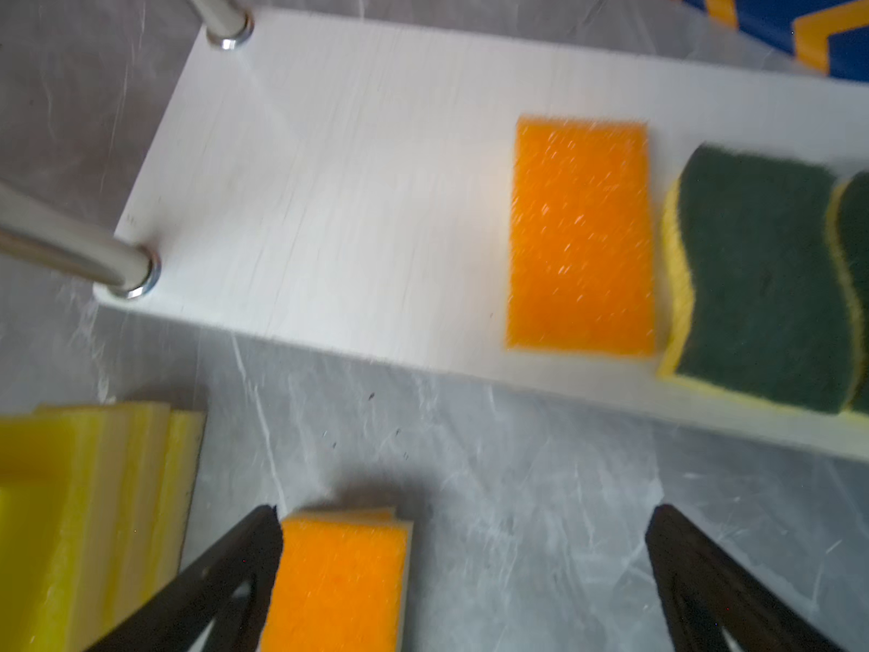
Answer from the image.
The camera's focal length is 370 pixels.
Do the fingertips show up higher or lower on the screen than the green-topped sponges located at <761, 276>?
Lower
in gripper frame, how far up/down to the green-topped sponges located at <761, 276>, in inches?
1.2 inches up
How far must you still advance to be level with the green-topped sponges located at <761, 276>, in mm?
Roughly 95 millimetres
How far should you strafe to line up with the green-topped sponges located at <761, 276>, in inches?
5.1 inches right
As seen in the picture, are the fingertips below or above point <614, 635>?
Above
